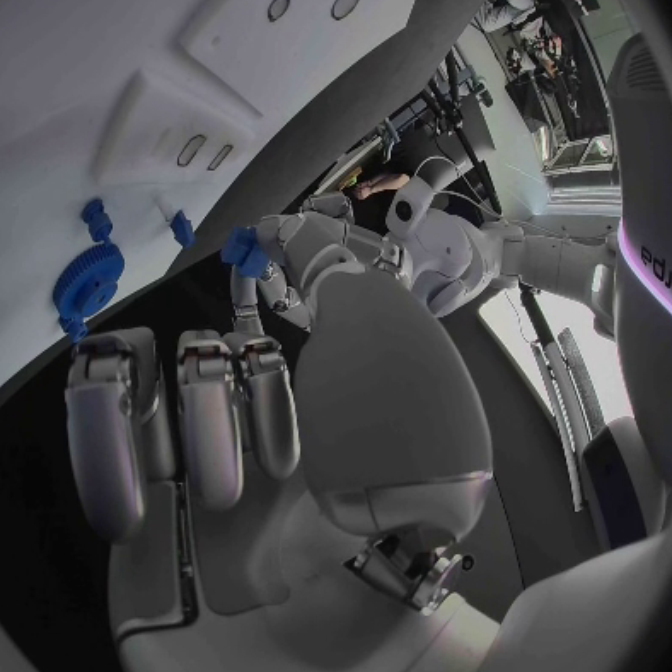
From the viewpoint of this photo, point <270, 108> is 13.5 cm away.
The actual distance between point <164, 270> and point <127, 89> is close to 24.7 cm.
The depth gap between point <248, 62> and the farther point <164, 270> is 16.5 cm.
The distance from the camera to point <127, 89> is 4.3 cm.
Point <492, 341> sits 207.0 cm from the camera.
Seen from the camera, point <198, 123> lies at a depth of 9.0 cm.
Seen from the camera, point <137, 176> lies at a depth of 7.9 cm.
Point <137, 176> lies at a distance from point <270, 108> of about 10.9 cm.
